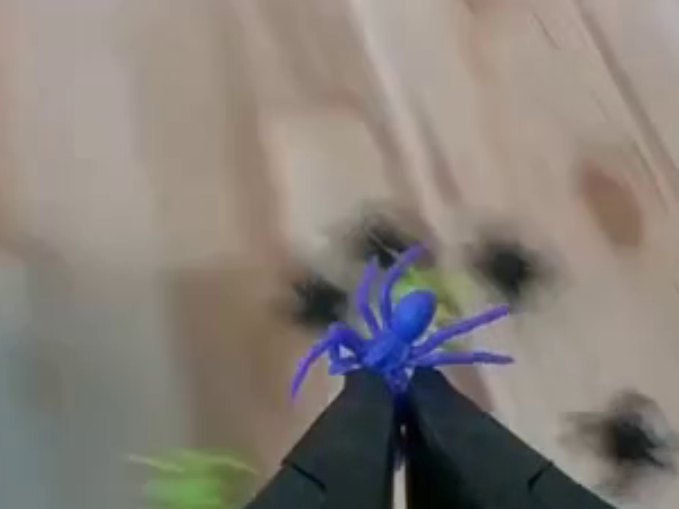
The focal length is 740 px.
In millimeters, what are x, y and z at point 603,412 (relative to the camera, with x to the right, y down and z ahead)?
(79, 47, 218)

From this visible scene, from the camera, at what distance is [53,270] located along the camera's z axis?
0.740 feet

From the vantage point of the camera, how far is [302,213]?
0.242 m

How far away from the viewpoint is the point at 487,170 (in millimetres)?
255

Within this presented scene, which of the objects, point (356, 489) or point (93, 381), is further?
point (93, 381)

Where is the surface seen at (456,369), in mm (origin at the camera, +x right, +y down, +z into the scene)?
(35, 35, 221)

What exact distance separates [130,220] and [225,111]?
0.053m

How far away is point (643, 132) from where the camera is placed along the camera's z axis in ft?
0.882

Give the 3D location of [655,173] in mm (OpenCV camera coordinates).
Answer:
(111, -29, 260)

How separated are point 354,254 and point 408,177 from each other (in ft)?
0.117

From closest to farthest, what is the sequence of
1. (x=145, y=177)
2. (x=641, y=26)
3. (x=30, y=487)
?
(x=30, y=487)
(x=145, y=177)
(x=641, y=26)

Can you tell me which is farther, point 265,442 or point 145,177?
point 145,177

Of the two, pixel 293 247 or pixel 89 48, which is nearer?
pixel 293 247

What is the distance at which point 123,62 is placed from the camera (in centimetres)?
26.5

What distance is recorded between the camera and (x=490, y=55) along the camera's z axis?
280 mm

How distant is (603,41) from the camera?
28.8 centimetres

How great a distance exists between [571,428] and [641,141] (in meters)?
0.113

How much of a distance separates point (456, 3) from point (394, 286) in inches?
5.02

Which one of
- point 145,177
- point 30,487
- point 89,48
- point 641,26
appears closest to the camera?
point 30,487

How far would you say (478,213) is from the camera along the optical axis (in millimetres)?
247

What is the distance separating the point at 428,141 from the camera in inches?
10.21

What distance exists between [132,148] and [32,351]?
7.6 centimetres

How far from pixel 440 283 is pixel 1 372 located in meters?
0.134
